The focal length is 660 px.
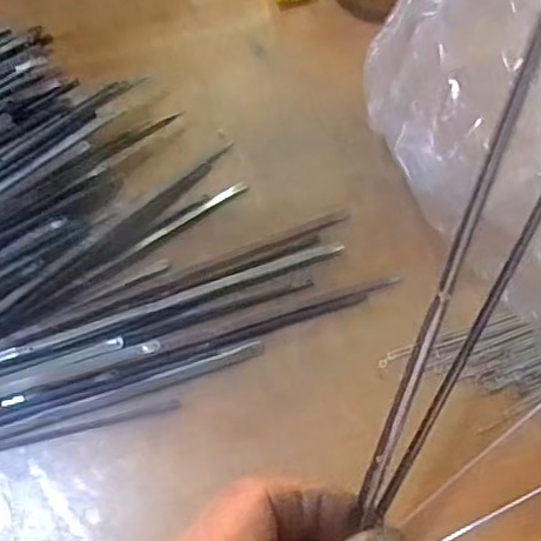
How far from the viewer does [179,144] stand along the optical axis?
0.338 m

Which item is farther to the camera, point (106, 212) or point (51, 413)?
point (106, 212)

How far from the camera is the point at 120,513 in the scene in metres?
0.258

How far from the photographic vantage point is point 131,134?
0.325m

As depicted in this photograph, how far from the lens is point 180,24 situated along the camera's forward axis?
14.96 inches

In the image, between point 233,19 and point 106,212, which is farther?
point 233,19

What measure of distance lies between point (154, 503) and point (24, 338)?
8.9 centimetres

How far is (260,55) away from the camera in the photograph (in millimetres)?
371

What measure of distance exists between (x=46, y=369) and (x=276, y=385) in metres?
0.098

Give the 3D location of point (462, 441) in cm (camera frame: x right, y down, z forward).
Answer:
(8.1, 7.2, 28.2)

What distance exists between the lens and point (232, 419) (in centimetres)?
27.8

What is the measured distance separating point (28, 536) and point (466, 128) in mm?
243

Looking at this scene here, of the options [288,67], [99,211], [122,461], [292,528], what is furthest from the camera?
[288,67]

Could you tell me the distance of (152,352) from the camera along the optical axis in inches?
11.15

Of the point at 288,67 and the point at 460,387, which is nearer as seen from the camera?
the point at 460,387

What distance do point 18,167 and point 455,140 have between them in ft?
0.642

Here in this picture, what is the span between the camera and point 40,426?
272 millimetres

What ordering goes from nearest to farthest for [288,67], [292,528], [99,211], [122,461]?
[292,528]
[122,461]
[99,211]
[288,67]

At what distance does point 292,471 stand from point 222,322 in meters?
0.071

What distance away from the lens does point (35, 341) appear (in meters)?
0.281

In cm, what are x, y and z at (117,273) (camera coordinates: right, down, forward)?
(-7.0, 0.1, 30.2)

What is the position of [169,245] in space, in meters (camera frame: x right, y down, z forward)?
(-0.048, -0.012, 0.314)

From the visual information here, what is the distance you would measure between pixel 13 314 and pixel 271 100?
0.173m
